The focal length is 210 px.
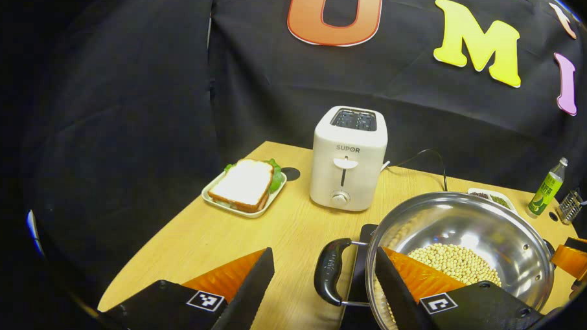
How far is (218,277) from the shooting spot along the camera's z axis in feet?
0.330

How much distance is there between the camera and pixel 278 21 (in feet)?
1.566

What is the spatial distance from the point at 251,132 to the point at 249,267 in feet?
1.960

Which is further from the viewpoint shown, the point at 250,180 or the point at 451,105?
the point at 451,105

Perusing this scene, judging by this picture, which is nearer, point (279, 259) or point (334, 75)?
point (279, 259)

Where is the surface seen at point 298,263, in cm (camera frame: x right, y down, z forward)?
(0.1, 15.0, 25.0)

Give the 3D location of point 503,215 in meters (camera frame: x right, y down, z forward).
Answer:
(0.279, 0.081, 0.163)

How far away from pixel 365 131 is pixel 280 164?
24.8 centimetres

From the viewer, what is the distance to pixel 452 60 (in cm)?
39.2

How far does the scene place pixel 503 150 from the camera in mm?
415

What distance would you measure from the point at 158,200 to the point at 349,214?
57.2 centimetres

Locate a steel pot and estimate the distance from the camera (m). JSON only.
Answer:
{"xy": [470, 233], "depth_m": 0.190}

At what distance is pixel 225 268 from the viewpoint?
0.366 ft

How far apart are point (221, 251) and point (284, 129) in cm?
47.5

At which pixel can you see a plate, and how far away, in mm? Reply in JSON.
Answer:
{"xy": [260, 212], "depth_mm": 328}

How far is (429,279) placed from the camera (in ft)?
0.260

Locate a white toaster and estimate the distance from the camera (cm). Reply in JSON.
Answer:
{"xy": [347, 165], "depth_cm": 29.7}

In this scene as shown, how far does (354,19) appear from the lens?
427 millimetres

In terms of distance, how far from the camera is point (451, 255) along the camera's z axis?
7.13 inches

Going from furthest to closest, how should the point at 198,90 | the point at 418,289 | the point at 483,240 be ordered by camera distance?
the point at 198,90 > the point at 483,240 > the point at 418,289
